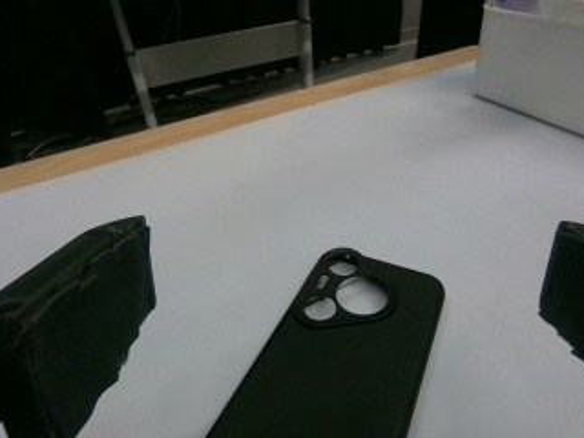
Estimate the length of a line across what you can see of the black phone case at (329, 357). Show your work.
Real size ≈ 7.6 cm
Opposite edges: (268, 340), (420, 382)
Apparent size = √((420 - 268)² + (382 - 340)²) = 158 px
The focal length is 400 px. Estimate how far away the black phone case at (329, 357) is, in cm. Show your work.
Distance from the camera = focal length · real size / apparent size = 400 · 7.6 / 158 = 19.2 cm
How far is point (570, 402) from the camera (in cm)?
18.2
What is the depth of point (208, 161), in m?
0.364
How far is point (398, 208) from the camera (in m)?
0.300
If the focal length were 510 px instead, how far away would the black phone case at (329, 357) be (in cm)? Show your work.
Distance from the camera = focal length · real size / apparent size = 510 · 7.6 / 158 = 24.5 cm
